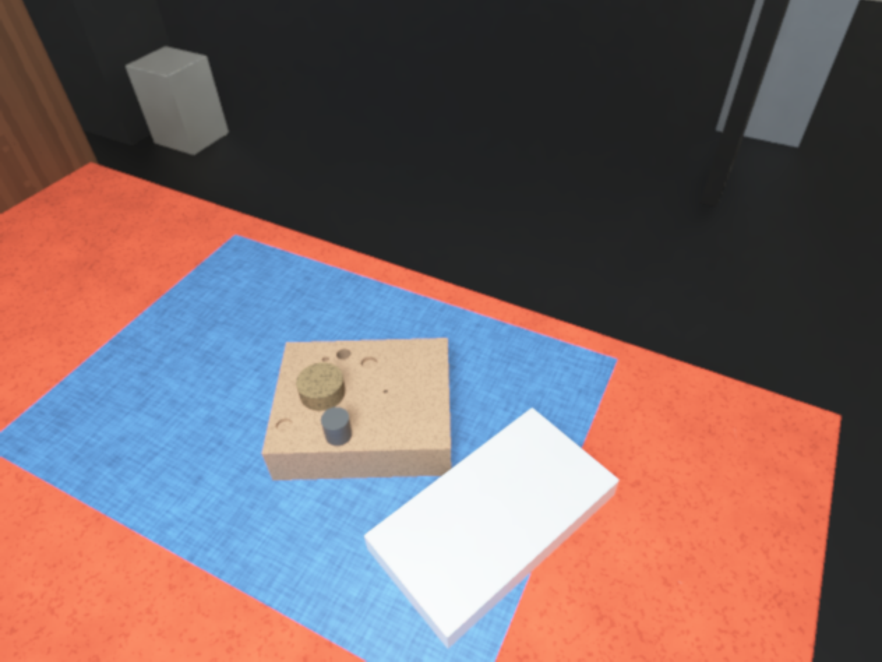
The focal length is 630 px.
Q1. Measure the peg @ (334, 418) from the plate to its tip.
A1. 2.8 cm

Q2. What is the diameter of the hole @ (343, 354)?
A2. 1.7 cm

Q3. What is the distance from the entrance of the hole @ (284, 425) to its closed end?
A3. 0.5 cm

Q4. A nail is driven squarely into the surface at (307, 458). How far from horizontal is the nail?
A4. 2°

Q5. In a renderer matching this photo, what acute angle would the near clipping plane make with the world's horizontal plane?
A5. 44°

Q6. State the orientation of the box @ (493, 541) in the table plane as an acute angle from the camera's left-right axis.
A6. 40°

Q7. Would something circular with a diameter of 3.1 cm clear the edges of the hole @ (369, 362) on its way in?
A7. No

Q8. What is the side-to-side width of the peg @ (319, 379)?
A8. 4.9 cm

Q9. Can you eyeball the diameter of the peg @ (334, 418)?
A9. 2.8 cm

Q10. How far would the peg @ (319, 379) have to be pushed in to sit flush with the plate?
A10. 2.1 cm

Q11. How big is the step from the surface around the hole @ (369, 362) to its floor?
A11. 0.6 cm

